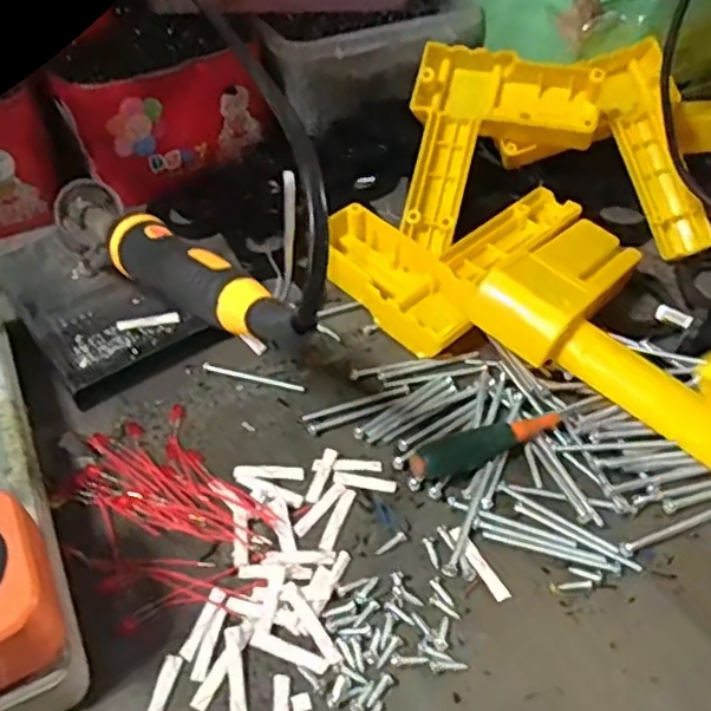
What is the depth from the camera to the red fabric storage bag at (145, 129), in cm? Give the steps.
Edge pixels: (81, 153), (247, 72)
Physical size parallel to the image plane: about 12.7 cm
Apparent size = sqrt((247 - 81)^2 + (153 - 72)^2) = 185 px
Focal length: about 710 px
Distance = focal length * physical size / apparent size = 710 * 12.7 / 185 = 48.7 cm
